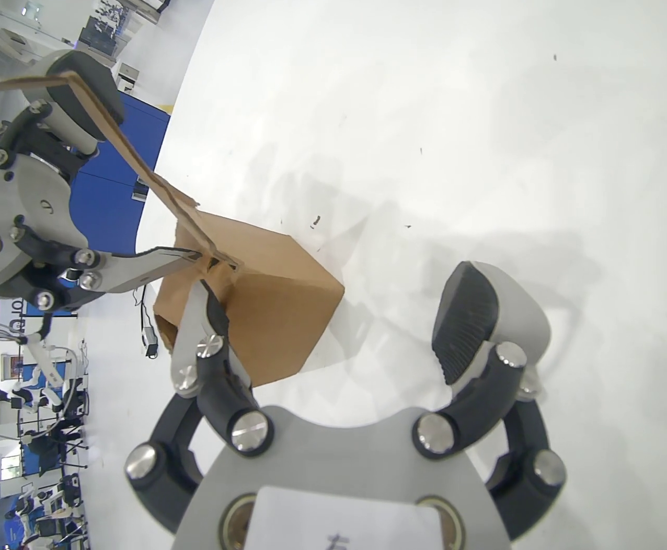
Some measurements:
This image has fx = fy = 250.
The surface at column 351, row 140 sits 7.2 in from the camera.
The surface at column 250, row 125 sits 10.9 in from the camera.
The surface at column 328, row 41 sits 8.4 in from the camera.
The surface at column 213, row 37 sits 16.0 in from the camera.
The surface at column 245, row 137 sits 11.0 in from the camera.
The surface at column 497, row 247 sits 4.7 in from the camera.
